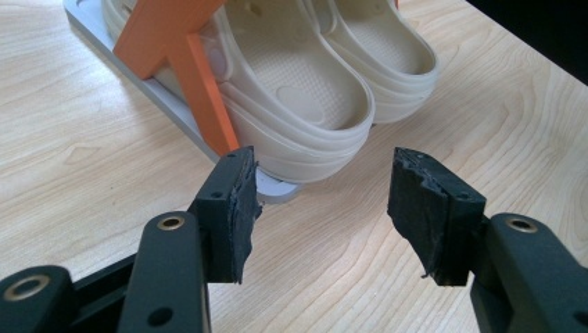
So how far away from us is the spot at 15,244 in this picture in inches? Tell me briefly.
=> 6.2 inches from the camera.
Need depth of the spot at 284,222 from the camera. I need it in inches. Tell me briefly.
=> Around 8.1 inches.
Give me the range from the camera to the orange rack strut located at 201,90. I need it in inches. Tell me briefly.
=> About 6.8 inches.
